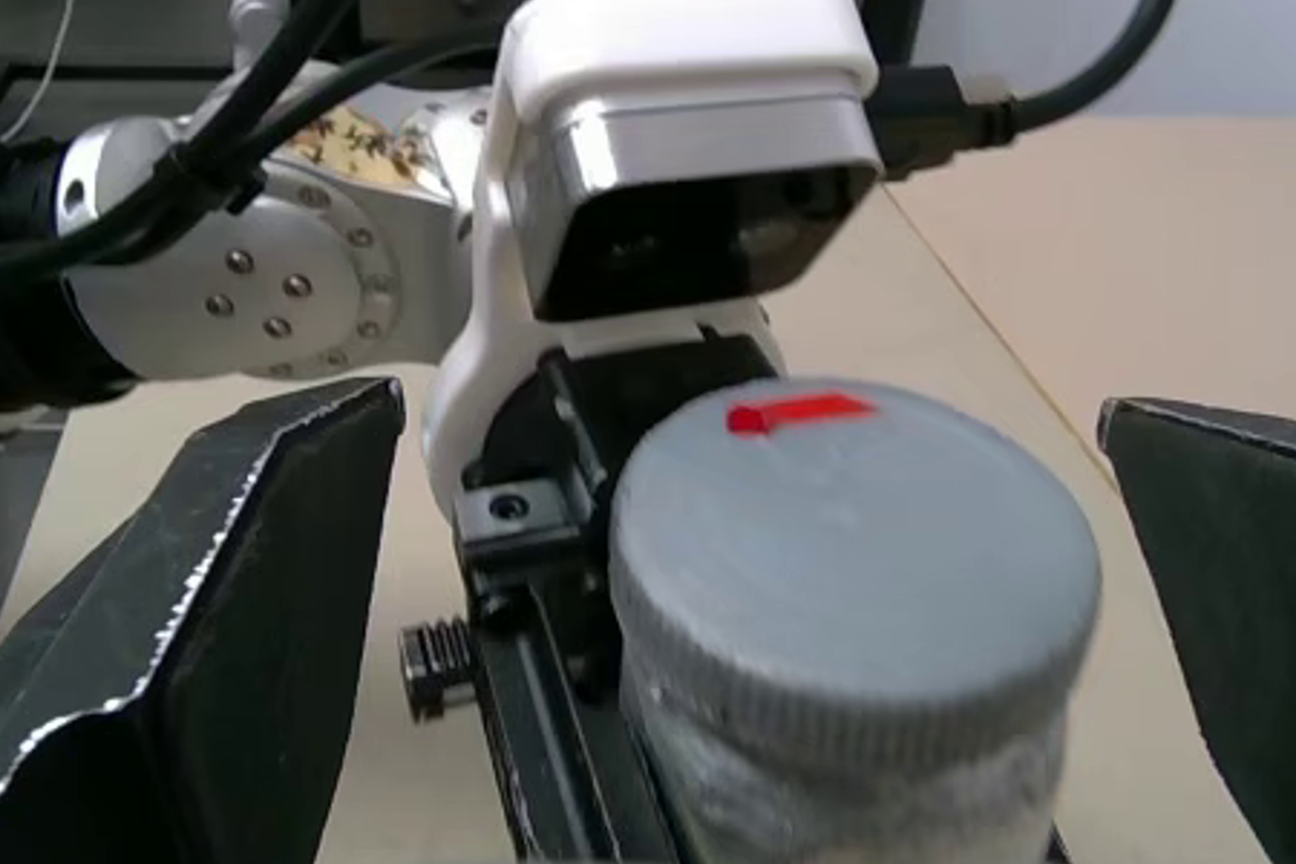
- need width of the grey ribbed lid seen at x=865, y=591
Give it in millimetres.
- 42mm
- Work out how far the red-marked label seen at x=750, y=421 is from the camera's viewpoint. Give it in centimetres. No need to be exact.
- 12cm
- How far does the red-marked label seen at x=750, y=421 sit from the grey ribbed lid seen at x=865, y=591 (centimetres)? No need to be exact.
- 3cm
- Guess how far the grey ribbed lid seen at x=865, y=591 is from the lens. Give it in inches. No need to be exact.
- 4in
